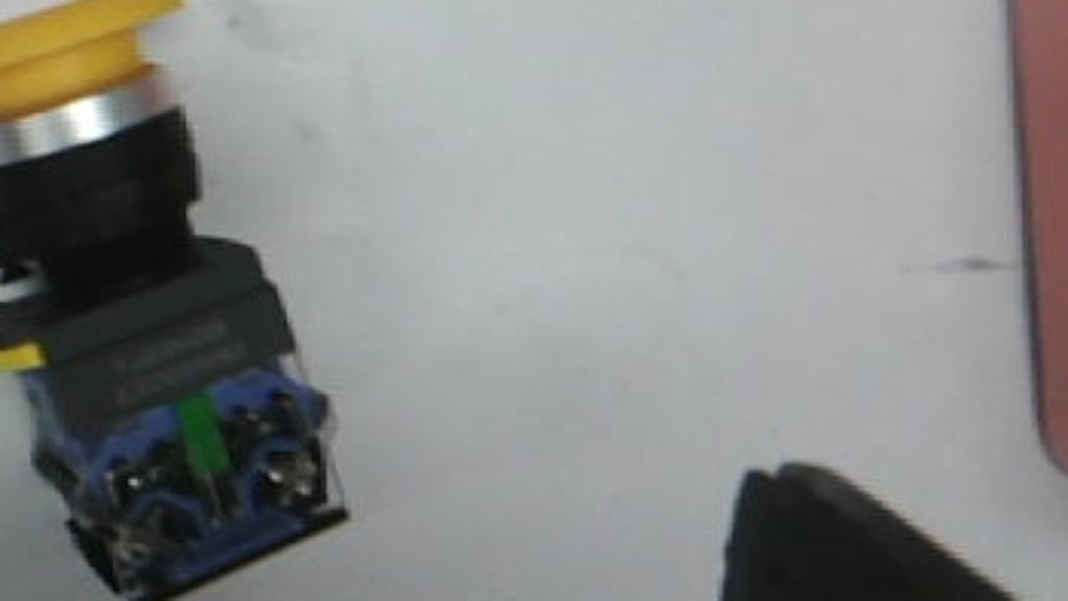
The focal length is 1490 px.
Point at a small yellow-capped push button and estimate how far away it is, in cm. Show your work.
Position in the image: (32, 62)
Opposite edges: (35, 12), (63, 102)
Apparent span = √((63 - 35)² + (102 - 12)²) = 94 px
Real span ≈ 1.2 cm
Depth = focal length × real span / apparent span = 1490 × 1.2 / 94 = 19.0 cm
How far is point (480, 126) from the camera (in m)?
0.243
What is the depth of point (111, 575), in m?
0.202
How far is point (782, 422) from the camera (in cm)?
26.3
